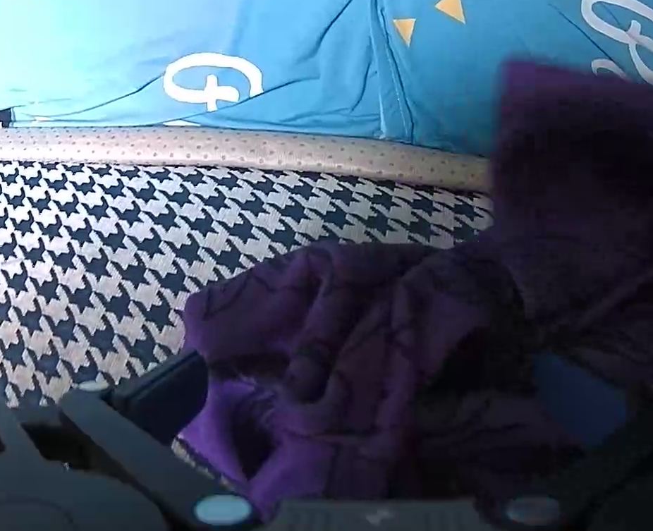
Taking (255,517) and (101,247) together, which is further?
(101,247)

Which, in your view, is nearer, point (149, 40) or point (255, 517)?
point (255, 517)

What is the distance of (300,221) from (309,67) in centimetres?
10.7

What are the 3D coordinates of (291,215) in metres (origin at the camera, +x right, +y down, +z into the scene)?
(-0.021, -0.029, 0.306)

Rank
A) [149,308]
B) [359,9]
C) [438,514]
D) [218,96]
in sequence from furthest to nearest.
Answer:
[218,96]
[359,9]
[149,308]
[438,514]

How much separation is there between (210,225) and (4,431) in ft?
0.77

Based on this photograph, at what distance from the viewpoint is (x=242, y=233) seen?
0.972 feet

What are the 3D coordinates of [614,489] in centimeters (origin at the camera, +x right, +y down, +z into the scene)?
(4.0, 3.3, 6.2)

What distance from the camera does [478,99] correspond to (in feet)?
1.05

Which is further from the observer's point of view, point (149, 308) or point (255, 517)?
point (149, 308)

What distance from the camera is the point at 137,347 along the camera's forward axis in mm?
245

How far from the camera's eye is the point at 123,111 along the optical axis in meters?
0.36

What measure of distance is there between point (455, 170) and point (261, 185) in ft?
0.41

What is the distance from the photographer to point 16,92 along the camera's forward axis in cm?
36.9

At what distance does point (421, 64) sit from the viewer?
0.32 m

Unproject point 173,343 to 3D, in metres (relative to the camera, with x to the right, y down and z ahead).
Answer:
(-0.075, 0.038, 0.247)

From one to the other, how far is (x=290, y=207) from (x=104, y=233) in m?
0.12

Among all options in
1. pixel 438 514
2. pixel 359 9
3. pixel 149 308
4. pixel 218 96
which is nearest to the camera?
pixel 438 514

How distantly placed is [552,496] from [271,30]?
1.067 ft

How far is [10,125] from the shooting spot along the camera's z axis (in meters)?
0.37

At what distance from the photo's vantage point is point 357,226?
29.9 cm

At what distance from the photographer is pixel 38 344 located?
24.4 centimetres
